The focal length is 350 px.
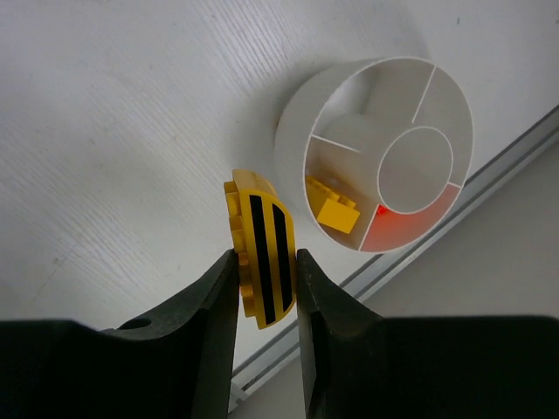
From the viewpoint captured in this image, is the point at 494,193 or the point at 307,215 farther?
the point at 494,193

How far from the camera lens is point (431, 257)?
17.75 inches

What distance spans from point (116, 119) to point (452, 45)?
1.059 feet

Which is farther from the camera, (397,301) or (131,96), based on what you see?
(397,301)

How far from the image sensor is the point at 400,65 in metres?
0.249

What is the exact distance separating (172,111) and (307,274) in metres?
0.223

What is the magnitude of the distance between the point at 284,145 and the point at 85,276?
212 mm

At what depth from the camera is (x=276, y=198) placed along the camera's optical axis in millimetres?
133

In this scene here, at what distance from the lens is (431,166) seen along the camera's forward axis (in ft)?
0.817

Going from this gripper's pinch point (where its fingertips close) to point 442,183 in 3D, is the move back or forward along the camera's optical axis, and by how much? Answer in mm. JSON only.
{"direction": "forward", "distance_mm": 97}

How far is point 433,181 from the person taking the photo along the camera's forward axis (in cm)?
24.9

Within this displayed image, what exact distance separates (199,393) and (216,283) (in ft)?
0.120

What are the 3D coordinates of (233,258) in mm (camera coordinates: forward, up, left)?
(131, -18, 18)

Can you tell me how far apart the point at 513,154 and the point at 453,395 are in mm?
496

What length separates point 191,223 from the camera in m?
0.320

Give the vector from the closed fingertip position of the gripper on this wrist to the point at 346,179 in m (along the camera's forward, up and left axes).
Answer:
(0.122, 0.045, -0.056)

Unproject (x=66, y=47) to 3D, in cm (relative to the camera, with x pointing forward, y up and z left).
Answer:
(24.6, 11.9, 15.5)

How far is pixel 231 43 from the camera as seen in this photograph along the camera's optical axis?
0.914 feet

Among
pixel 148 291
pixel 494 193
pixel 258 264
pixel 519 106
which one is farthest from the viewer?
pixel 494 193

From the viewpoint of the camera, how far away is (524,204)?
0.432 meters

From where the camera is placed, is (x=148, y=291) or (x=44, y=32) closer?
(x=44, y=32)

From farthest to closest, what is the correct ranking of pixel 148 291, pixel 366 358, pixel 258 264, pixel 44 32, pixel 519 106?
pixel 519 106
pixel 148 291
pixel 44 32
pixel 258 264
pixel 366 358

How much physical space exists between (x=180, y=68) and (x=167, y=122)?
4.4 cm

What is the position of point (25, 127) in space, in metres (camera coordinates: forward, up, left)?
(0.255, 0.064, 0.191)

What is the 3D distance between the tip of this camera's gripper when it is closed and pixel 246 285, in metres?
0.016

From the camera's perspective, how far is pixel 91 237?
296 mm

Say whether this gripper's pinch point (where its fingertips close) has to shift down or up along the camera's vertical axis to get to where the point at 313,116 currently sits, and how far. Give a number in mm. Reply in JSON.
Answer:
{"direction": "up", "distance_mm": 82}
